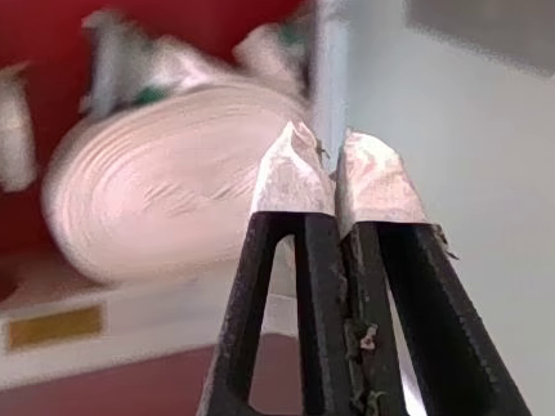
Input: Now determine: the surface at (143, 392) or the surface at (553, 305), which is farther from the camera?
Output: surface at (143, 392)
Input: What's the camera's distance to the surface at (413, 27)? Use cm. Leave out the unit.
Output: 67.2
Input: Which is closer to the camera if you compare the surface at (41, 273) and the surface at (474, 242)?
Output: surface at (474, 242)
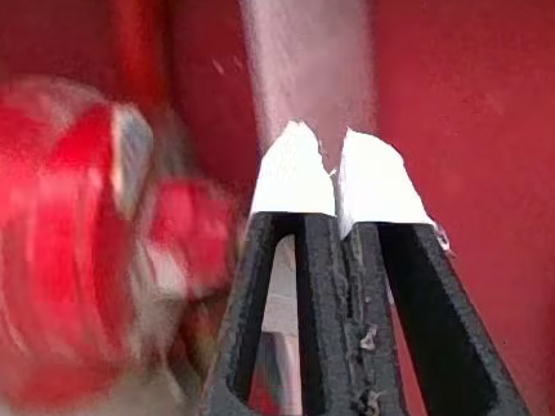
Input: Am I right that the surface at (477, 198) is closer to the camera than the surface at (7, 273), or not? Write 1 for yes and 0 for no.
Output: 0
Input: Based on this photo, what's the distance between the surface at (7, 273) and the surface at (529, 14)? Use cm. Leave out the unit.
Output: 20.8
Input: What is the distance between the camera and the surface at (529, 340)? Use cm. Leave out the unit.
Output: 35.7
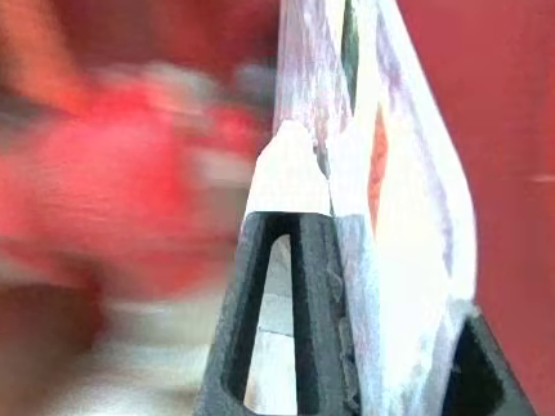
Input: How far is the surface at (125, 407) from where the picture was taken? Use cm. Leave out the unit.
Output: 44.0
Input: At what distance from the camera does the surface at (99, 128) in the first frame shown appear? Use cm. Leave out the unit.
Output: 78.7
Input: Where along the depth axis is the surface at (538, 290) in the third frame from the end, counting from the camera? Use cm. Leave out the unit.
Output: 57.2
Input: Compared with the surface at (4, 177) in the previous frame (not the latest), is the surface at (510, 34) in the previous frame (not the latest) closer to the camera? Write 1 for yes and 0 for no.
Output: 0
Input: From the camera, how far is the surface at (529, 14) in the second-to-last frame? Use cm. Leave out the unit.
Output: 30.8
